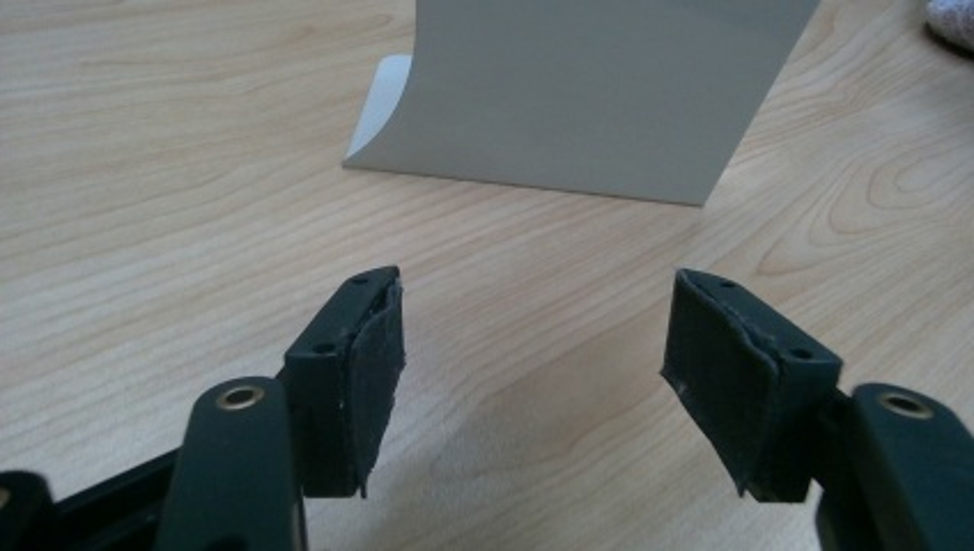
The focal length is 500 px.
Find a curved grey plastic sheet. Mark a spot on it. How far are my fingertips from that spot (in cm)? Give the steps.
Where the fingertips would meet: at (530, 309), depth ≈ 11.4 cm
Curved grey plastic sheet: at (589, 97), depth ≈ 16.3 cm
Ahead = object depth − fingertip depth = 16.3 − 11.4 = 4.9 cm
Right of the fingertips ≈ 2.4 cm
Down from the fingertips ≈ -6.6 cm
Total distance = √(ahead² + right² + down²) = √(4.9² + 2.4² + (-6.6)²) = 8.6 cm
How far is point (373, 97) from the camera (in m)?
0.213
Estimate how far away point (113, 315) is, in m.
0.135
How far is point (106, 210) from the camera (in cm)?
15.9
